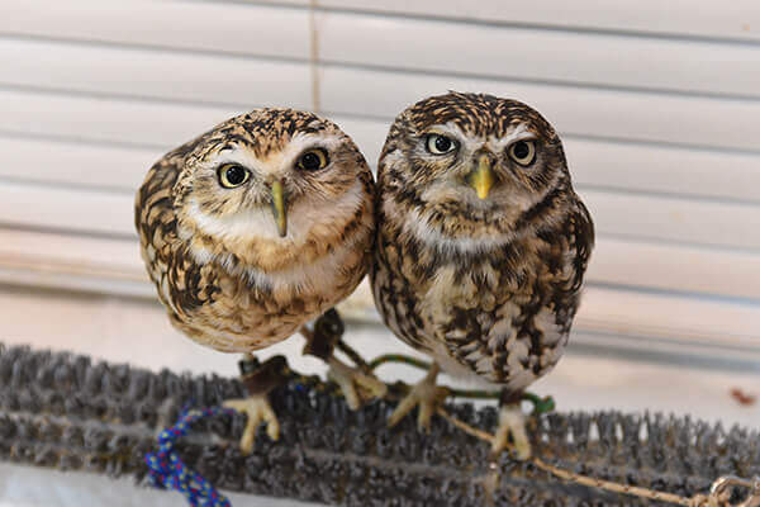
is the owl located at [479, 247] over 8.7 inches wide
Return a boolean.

False

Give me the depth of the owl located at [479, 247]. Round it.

About 21 inches

